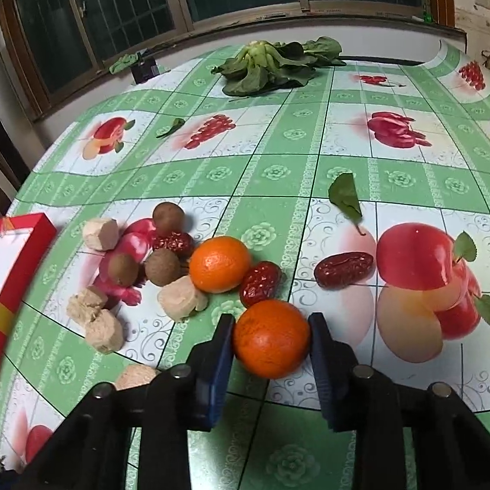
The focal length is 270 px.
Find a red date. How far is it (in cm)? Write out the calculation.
Location: (260, 283)
Opposite edges: (243, 278), (276, 293)
Size in pixels = √((276 - 243)² + (293 - 278)²) = 36 px
True size ≈ 1.7 cm
Distance from the camera = focal length · true size / size in pixels = 270 · 1.7 / 36 = 12.8 cm
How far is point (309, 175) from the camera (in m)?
0.200
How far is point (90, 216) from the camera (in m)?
0.233
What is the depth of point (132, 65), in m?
0.993
